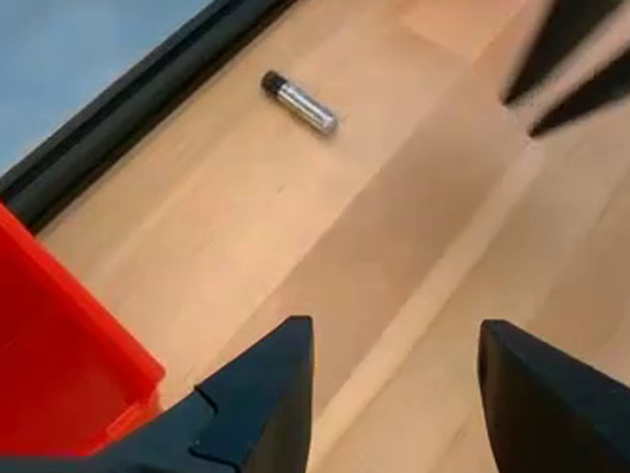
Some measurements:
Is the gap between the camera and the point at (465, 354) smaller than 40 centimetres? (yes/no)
Yes
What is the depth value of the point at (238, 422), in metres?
0.069 metres
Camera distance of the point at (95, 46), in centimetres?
142.7 centimetres
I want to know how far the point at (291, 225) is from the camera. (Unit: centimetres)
27.6 centimetres
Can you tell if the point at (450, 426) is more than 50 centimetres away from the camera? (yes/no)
No
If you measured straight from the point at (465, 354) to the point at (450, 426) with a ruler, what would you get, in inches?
1.2 inches
